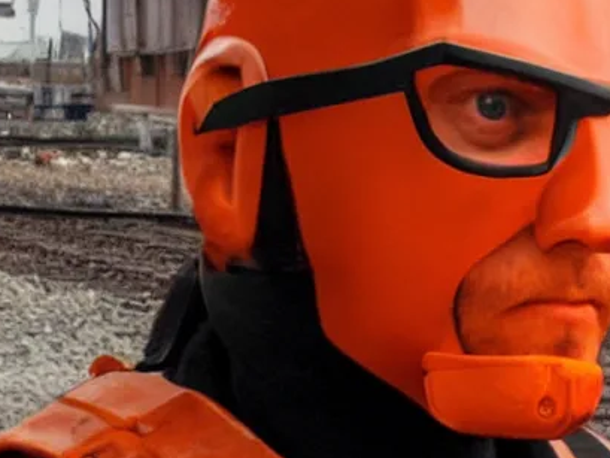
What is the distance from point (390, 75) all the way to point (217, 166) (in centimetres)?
23

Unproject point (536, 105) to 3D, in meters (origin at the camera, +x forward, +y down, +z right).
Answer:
(1.40, -0.12, 0.22)

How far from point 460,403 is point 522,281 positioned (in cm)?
13

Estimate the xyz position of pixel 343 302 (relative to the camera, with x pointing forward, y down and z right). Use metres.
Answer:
(1.47, 0.07, 0.04)

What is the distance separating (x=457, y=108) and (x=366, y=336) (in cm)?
25

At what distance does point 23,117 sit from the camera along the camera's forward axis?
1243 inches

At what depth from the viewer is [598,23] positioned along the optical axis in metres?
1.42

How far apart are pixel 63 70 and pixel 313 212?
55.9 metres

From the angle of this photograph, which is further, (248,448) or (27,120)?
(27,120)

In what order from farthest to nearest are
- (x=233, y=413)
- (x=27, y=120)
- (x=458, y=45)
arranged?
(x=27, y=120), (x=233, y=413), (x=458, y=45)

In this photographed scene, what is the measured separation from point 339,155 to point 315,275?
0.14 meters

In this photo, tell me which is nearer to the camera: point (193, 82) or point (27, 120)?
point (193, 82)

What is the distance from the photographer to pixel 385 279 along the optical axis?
1421 mm

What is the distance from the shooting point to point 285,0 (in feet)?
4.78

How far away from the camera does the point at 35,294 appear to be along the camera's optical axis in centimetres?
934

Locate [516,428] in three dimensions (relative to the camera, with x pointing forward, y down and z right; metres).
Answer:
(1.39, 0.19, 0.20)

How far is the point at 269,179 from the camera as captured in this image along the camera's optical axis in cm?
147

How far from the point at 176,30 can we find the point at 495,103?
22444 millimetres

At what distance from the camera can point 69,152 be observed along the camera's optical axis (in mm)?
21022

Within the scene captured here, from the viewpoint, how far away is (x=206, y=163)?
1514mm

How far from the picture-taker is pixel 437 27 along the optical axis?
1.37 metres

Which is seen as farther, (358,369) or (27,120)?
(27,120)

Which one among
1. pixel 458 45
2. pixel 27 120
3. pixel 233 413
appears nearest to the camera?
pixel 458 45
